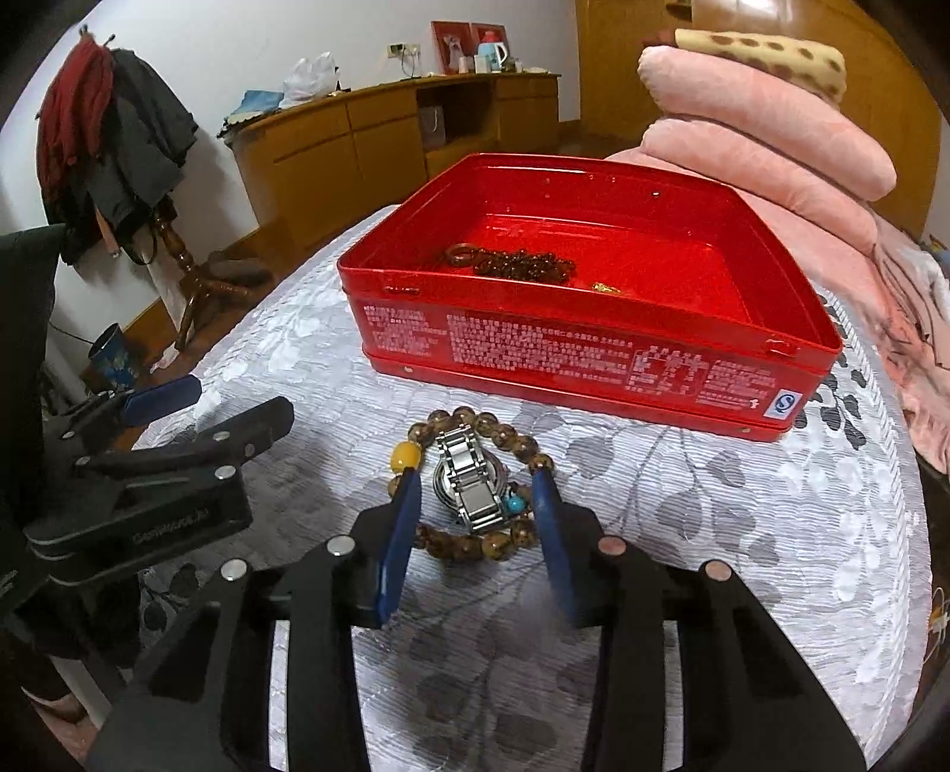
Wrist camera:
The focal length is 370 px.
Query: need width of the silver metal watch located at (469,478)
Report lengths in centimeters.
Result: Close to 2.9 cm.
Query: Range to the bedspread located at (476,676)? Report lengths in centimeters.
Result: About 10.1 cm from the camera.
